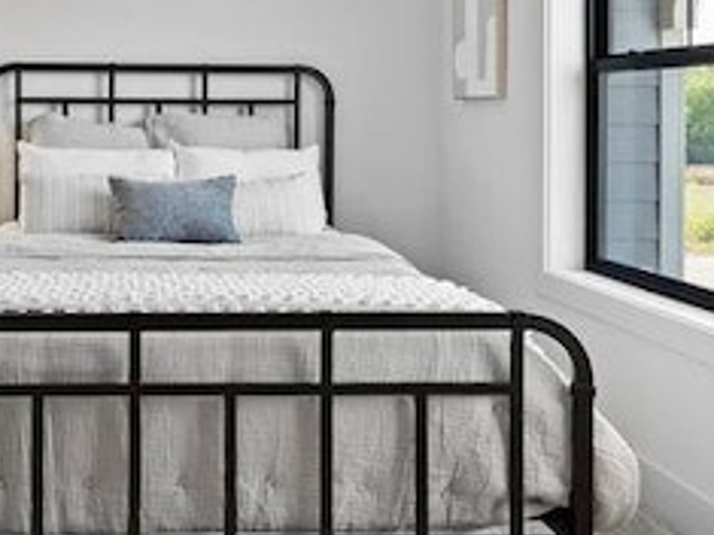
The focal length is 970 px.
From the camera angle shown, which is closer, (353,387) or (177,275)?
(353,387)

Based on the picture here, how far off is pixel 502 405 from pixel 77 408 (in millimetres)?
949

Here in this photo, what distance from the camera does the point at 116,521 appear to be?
2173 millimetres

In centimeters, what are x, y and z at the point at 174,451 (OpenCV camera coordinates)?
(-41, 41, 219)

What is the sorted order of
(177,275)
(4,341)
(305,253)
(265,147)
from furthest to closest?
(265,147) → (305,253) → (177,275) → (4,341)

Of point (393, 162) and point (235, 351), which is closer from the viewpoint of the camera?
point (235, 351)

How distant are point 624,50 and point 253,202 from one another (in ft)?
4.58

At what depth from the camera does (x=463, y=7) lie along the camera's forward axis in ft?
14.1

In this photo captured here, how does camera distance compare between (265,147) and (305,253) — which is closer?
(305,253)

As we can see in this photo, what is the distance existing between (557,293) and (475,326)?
1448mm

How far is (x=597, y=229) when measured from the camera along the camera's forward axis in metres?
3.68

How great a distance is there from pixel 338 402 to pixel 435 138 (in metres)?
2.66

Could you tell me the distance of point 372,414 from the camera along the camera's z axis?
7.50 ft

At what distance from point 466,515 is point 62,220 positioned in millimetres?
1948

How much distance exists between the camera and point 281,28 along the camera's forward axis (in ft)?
14.6

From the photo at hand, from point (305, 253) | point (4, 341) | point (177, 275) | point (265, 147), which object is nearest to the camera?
point (4, 341)

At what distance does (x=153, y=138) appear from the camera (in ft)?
13.6

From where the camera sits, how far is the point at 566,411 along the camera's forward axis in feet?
7.91

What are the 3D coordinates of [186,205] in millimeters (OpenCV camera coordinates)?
(-616, -223, 3477)

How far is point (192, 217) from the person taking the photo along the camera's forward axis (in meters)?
3.47

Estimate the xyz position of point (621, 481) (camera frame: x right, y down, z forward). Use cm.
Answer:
(55, 46, 243)

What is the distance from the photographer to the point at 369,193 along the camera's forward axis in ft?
15.3

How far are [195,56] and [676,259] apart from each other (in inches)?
85.8
